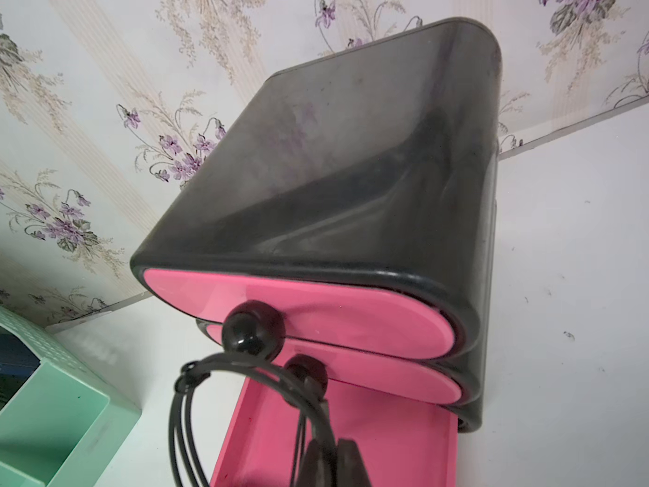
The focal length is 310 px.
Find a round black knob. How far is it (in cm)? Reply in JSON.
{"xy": [252, 333], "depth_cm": 14.3}
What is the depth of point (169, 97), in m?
0.34
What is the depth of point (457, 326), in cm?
11.5
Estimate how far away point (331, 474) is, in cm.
8.1
